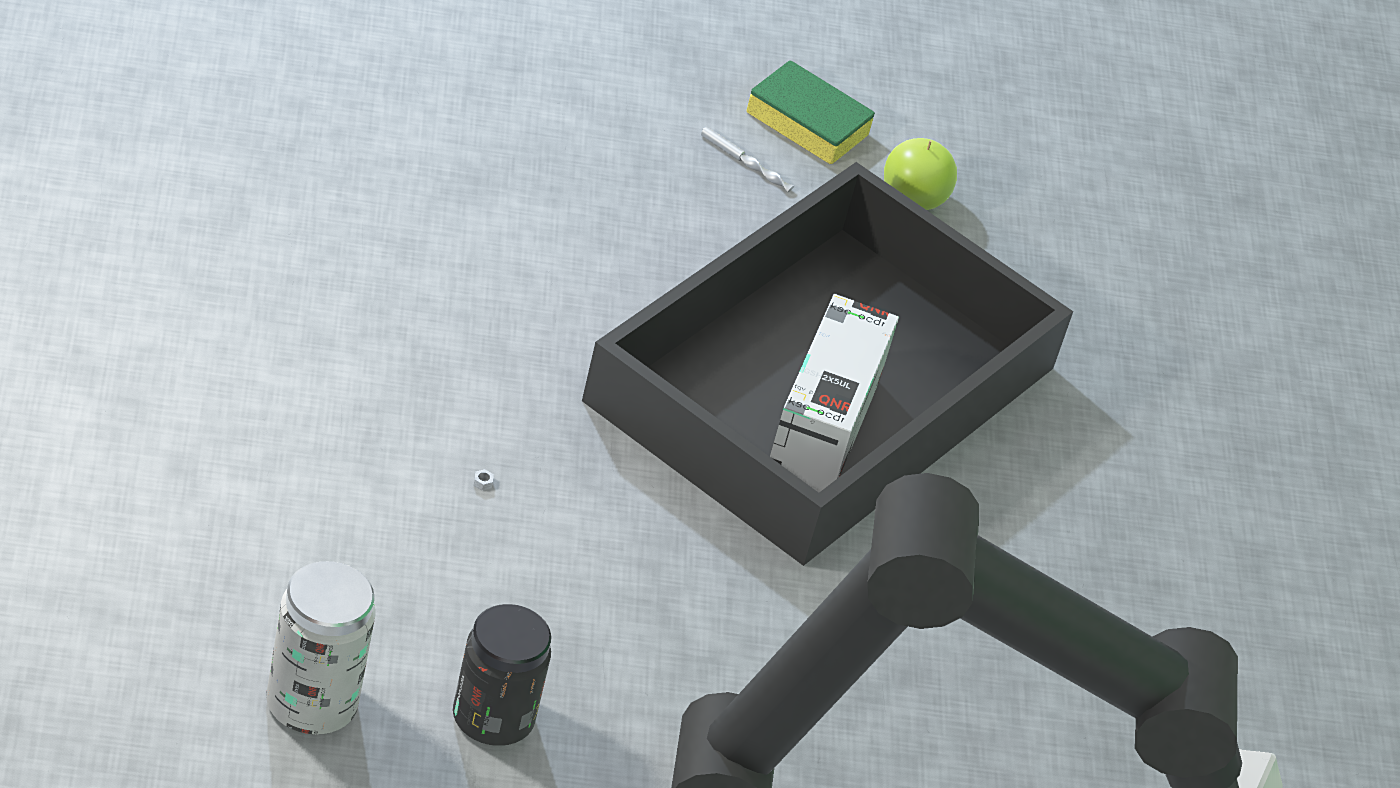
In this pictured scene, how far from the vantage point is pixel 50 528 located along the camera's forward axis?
316.7cm

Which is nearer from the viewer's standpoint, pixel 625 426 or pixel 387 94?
pixel 625 426

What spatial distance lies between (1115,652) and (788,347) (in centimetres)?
78.6

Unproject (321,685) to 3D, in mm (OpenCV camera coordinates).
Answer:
(-301, 232, 3013)

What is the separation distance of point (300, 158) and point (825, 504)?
0.649 metres

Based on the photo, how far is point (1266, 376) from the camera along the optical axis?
11.754 ft

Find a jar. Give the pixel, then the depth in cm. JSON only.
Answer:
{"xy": [321, 648], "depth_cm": 298.2}

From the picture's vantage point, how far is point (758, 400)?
3.428 m

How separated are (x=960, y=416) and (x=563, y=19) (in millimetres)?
650

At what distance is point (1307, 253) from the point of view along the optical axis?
372.1 centimetres

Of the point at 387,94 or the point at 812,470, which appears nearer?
the point at 812,470

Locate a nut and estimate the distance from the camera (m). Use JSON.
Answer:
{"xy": [485, 476], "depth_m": 3.296}

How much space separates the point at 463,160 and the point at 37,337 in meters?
0.478

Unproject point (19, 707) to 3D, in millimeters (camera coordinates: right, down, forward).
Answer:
(-544, 251, 3027)

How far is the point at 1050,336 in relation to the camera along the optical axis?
11.392 feet

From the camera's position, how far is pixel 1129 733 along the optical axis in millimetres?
3229

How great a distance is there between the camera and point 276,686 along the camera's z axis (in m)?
3.040

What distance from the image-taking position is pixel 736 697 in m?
2.865
